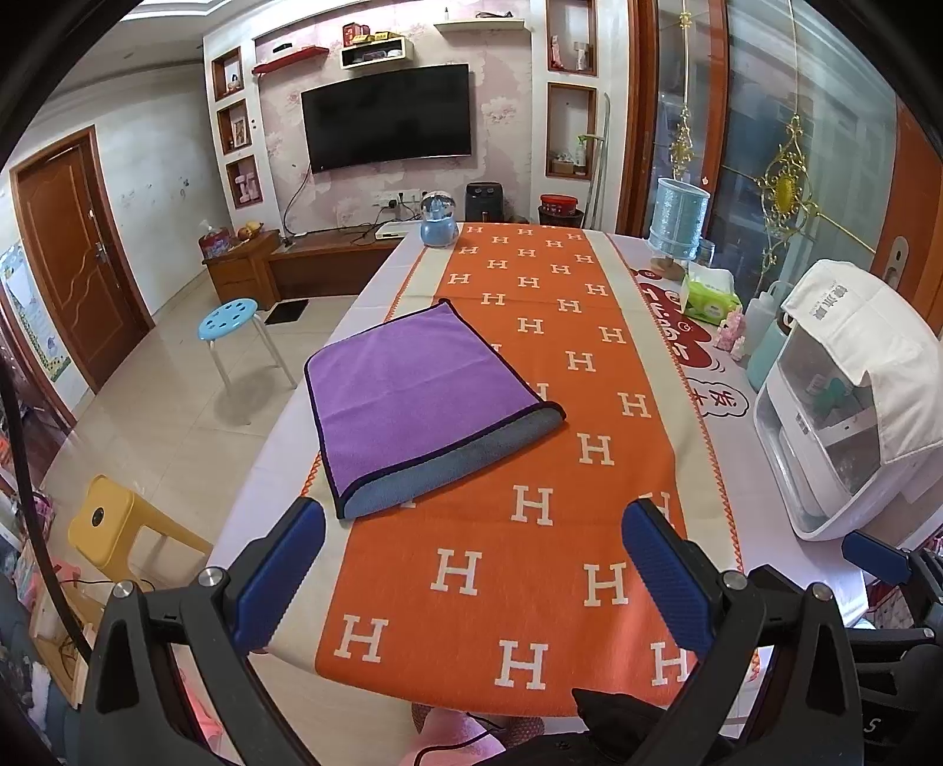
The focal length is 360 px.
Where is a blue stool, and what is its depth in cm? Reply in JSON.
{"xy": [237, 312], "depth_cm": 133.3}
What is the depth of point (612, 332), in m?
0.620
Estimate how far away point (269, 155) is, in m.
1.885
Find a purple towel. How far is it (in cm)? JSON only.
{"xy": [417, 405], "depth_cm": 49.1}
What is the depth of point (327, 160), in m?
1.921
